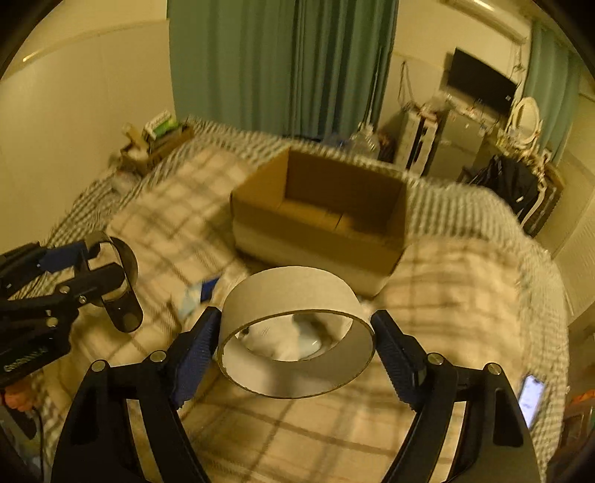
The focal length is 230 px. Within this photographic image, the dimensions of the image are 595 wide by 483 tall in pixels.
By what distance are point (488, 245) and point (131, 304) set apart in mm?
491

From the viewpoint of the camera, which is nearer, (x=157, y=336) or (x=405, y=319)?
(x=157, y=336)

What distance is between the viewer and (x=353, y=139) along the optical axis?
1.565 meters

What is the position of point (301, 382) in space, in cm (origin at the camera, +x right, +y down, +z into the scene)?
(0.2, 8.1, 12.2)

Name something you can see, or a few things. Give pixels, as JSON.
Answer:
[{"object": "wide white tape ring", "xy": [298, 331]}, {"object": "phone", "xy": [532, 396]}]

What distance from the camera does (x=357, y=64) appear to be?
5.287 ft

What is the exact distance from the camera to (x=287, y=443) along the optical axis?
4.95 inches

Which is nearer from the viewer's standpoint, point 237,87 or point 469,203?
point 469,203

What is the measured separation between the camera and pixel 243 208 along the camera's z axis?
0.272 metres

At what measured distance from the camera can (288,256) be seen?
0.293 m

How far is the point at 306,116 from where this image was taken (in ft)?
7.007

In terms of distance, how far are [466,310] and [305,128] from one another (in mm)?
2443

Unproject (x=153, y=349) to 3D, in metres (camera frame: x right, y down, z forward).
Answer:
(-0.140, 0.098, 0.176)

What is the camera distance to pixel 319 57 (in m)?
1.624

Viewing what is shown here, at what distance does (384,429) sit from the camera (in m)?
0.130

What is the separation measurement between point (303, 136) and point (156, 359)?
255.3 cm

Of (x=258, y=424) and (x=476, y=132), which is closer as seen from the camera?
(x=258, y=424)

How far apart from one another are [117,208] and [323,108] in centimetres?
222.3
